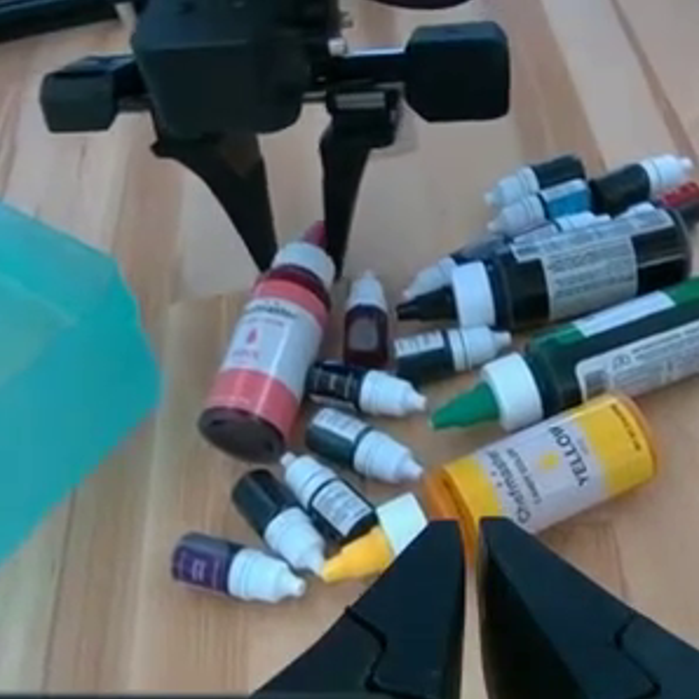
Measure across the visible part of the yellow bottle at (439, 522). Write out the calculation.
Physical size ≈ 12.0 cm
Endpoints: (323, 576), (646, 427)
Size in pixels = √((646 - 323)² + (576 - 427)²) = 356 px
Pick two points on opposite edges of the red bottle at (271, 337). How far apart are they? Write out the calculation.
Physical size ≈ 3.4 cm
Endpoints: (238, 326), (318, 353)
Size in pixels = √((318 - 238)² + (353 - 326)²) = 84 px
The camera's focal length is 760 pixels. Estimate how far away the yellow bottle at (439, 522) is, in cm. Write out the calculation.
Distance from the camera = focal length · physical size / size in pixels = 760 · 12.0 / 356 = 25.6 cm
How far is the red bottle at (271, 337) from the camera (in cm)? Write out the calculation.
Distance from the camera = focal length · physical size / size in pixels = 760 · 3.4 / 84 = 30.8 cm
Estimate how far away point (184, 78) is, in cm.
24.1
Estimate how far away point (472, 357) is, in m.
0.307
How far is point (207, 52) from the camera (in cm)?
23.3
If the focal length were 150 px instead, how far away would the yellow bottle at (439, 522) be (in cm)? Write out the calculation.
Distance from the camera = focal length · physical size / size in pixels = 150 · 12.0 / 356 = 5.1 cm
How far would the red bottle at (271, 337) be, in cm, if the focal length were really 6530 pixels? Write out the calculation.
Distance from the camera = focal length · physical size / size in pixels = 6530 · 3.4 / 84 = 264.3 cm
